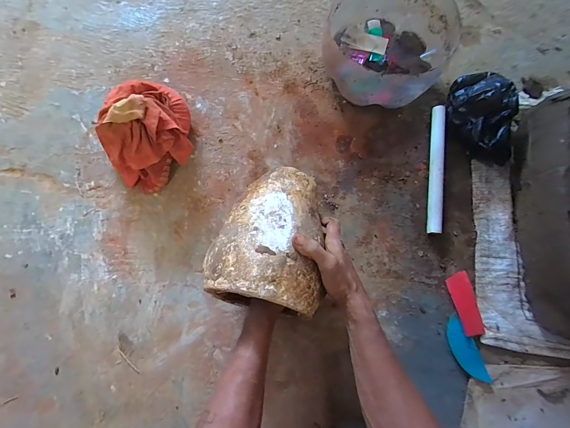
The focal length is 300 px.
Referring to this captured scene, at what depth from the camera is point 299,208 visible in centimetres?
45.0

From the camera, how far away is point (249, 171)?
60.8 centimetres

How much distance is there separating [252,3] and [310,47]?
7.17 inches

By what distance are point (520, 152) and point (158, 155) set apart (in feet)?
2.249

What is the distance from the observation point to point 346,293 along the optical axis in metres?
0.409

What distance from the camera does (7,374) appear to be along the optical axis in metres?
0.529

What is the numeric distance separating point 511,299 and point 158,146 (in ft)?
2.298

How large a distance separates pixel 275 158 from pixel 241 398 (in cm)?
42.2

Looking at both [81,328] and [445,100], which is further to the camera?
[445,100]

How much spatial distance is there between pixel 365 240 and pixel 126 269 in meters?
0.461

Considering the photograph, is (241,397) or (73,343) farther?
(73,343)

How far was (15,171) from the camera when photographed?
619 millimetres

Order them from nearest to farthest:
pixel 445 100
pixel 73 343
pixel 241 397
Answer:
pixel 241 397, pixel 73 343, pixel 445 100

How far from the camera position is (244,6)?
70.0 centimetres

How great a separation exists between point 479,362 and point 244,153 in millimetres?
574

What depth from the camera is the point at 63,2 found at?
0.702 metres

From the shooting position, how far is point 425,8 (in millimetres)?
607

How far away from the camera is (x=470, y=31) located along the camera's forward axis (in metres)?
0.688

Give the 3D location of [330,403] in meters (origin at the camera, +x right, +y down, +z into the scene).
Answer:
(0.076, 0.315, 0.495)

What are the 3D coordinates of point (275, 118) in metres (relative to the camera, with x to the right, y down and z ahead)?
(-0.021, -0.202, 0.632)

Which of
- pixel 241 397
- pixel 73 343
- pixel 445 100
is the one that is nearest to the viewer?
pixel 241 397

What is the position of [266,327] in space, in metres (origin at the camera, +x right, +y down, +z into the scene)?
(-0.026, 0.161, 0.423)

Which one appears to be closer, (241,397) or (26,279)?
(241,397)
